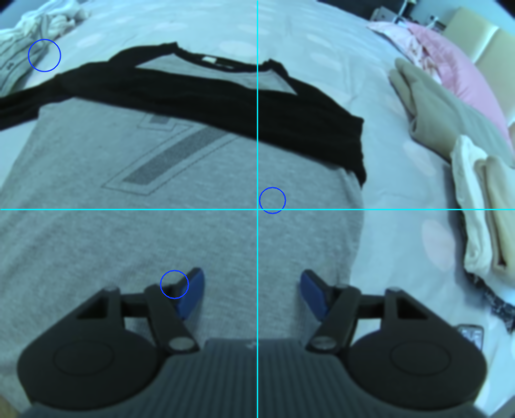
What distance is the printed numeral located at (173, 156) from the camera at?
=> 20.4 cm.
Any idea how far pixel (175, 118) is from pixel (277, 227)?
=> 15.2 cm.
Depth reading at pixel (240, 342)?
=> 5.5 cm.
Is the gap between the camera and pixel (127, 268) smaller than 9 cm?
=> No.
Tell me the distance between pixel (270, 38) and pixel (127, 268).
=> 49.9 cm.
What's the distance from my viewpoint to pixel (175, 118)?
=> 22.6 cm.
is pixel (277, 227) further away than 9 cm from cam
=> Yes.
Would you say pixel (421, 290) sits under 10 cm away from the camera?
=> No.
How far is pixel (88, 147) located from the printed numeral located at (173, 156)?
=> 9.2 cm.
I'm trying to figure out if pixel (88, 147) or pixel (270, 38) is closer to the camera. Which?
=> Pixel (88, 147).
